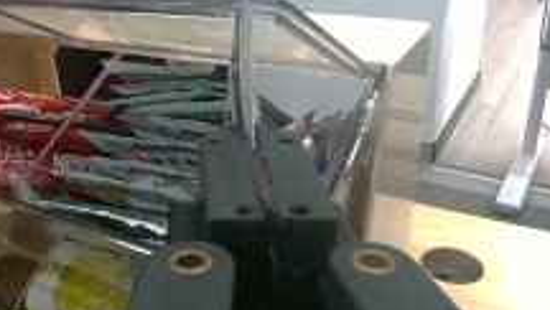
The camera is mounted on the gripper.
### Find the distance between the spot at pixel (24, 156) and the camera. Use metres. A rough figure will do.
About 0.23 metres.

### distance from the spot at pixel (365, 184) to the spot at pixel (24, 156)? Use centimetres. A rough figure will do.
Straight line: 14 centimetres.

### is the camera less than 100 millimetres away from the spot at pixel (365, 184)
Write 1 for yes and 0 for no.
0

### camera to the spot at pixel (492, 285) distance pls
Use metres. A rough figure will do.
0.48 metres from the camera.

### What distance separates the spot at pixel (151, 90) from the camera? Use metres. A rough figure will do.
Around 0.25 metres.

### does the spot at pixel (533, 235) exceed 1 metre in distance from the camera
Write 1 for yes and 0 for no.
0

